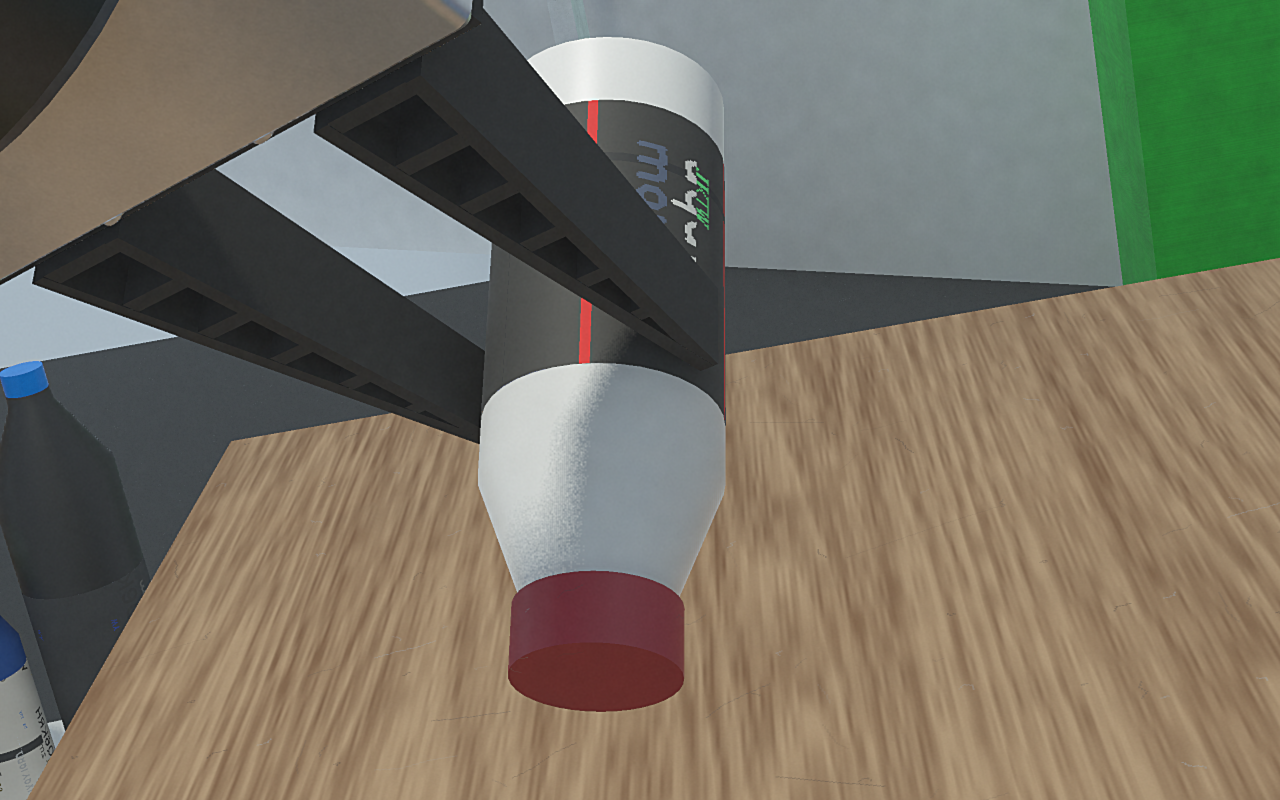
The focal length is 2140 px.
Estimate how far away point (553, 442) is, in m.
0.365
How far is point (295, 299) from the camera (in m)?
0.367
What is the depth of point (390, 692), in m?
0.828
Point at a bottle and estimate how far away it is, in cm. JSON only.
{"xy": [608, 407], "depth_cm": 36.6}
